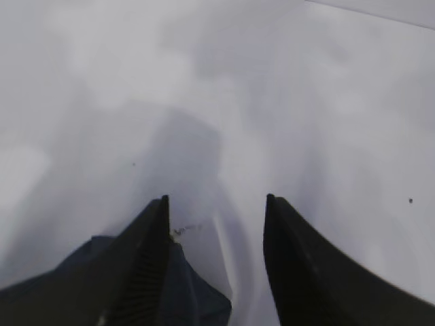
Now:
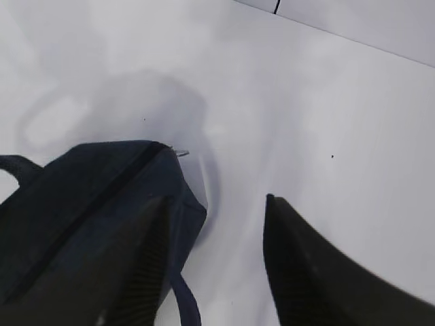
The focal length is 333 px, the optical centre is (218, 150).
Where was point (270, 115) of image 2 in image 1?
[312, 147]
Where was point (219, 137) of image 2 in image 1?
[242, 185]
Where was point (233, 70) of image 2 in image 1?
[254, 85]
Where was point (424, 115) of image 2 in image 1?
out of view
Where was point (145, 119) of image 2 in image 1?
[134, 166]
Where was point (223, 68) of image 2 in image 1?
[240, 83]
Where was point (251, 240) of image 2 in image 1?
out of view
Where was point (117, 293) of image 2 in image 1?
on the gripper
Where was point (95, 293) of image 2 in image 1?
on the gripper
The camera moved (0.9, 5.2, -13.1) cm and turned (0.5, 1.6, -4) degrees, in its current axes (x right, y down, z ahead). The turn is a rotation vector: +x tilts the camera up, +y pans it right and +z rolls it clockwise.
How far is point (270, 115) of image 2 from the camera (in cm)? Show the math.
Same point in image 1: (312, 147)
Lens distortion: small
Corrected for the turn = (312, 147) rotated by (-0.5, -1.6, 4) degrees = (302, 156)
Parallax in y = 156 − 115 = 41 px
Pixels from centre = 156 − 150 = 6 px
Depth = (focal length × move down − pixels from centre × move ahead) / parallax = (333 × 5.2 − 6 × (-13.1)) / 41 = (1731.6 − (-78.6)) / 41 = 1810.2 / 41 = 44.2 cm
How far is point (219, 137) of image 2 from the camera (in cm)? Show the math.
Same point in image 1: (242, 185)
Lens distortion: small
Corrected for the turn = (242, 185) rotated by (-0.5, -1.6, 4) degrees = (230, 189)
Parallax in y = 189 − 137 = 52 px
Pixels from centre = 189 − 150 = 39 px
Depth = (focal length × move down − pixels from centre × move ahead) / parallax = (333 × 5.2 − 39 × (-13.1)) / 52 = (1731.6 − (-510.9)) / 52 = 2242.5 / 52 = 43.1 cm
